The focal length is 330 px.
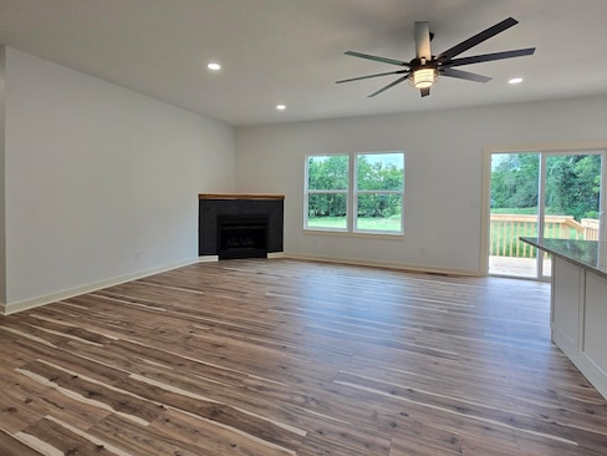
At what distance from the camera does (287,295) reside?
419cm

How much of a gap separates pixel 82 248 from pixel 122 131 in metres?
1.68

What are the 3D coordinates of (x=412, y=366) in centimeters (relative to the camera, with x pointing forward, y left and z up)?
(257, -79, -101)

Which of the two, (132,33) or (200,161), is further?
(200,161)

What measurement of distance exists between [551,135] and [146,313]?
6145 mm

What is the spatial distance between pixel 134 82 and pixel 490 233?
5.85 metres

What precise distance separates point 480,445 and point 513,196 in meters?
4.68

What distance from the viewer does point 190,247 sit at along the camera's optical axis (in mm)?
5928

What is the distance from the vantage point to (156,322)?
10.5 feet

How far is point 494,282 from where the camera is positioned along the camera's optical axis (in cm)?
522

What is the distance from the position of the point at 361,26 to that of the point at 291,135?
3.90m

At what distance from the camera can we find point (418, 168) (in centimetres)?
585

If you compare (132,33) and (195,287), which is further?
(195,287)

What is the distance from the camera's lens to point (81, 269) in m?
3.90

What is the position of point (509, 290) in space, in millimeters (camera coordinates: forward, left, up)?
(4751, -2755, -824)

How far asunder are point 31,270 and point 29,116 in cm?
167

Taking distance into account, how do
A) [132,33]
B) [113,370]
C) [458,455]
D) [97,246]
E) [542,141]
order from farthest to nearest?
[542,141] > [97,246] > [132,33] > [113,370] > [458,455]

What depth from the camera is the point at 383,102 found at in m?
5.16

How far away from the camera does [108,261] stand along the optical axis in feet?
14.1

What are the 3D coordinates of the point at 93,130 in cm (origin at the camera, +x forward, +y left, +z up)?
(390, 271, 126)

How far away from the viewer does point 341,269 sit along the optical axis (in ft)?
19.0

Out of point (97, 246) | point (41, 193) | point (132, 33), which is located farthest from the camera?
point (97, 246)
